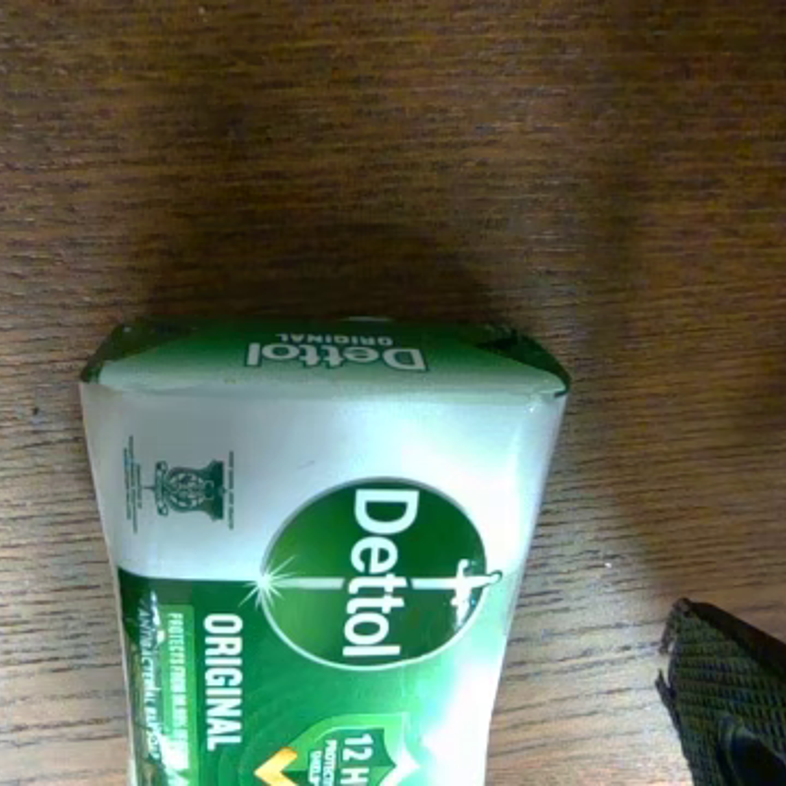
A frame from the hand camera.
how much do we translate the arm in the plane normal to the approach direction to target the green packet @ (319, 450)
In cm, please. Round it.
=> left 0 cm, up 3 cm
